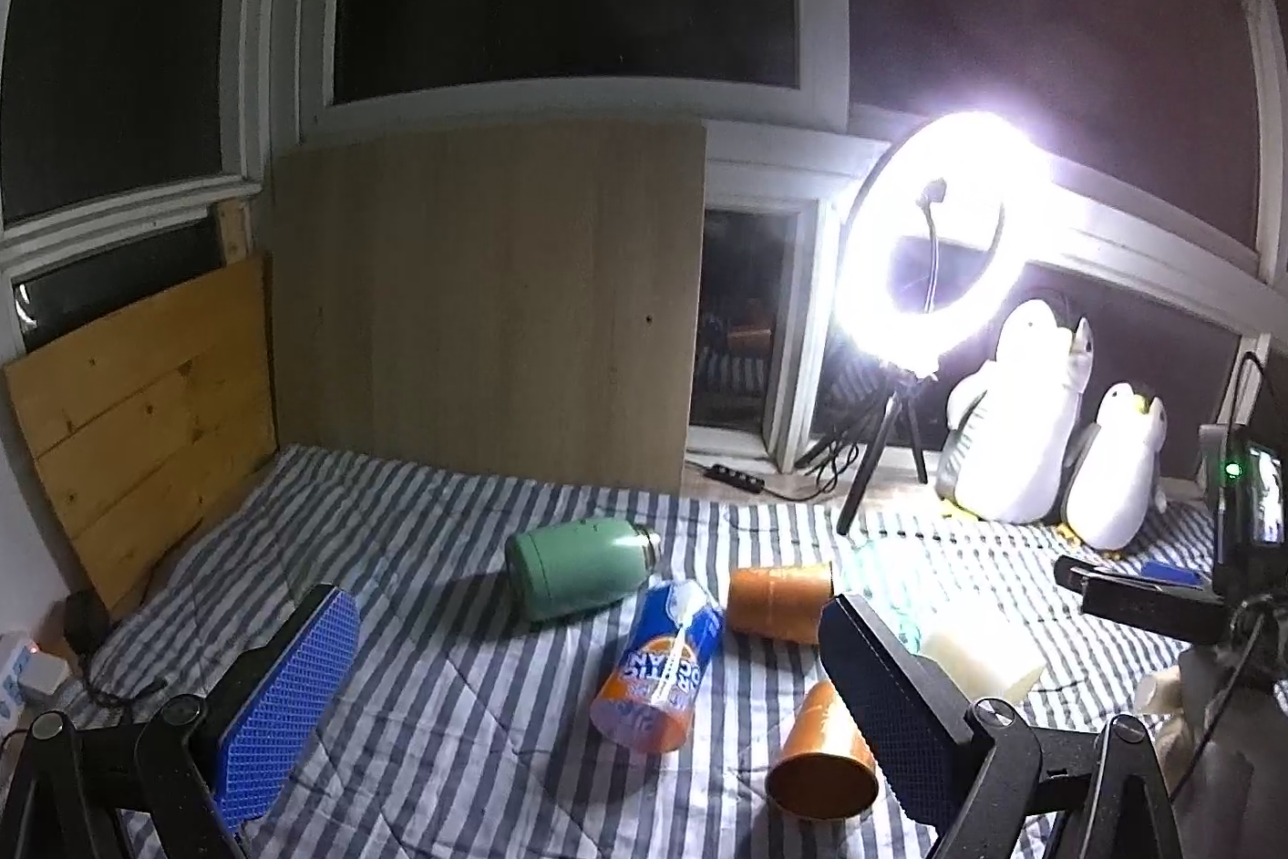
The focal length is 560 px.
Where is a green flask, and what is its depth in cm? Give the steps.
Position in the image: (582, 564)
Opposite edges: (511, 582), (658, 547)
Span in the image = √((658 − 511)² + (582 − 547)²) = 151 px
Real span ≈ 13.0 cm
Distance from the camera = focal length × real span ÷ span in the image = 560 × 13.0 ÷ 151 = 48.2 cm
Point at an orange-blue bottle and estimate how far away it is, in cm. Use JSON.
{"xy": [660, 666], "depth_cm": 34.4}
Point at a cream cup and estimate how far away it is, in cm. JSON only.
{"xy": [980, 655], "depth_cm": 32.3}
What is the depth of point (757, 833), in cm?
27.6
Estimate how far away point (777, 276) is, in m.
0.651
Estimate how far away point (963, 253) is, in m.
0.530
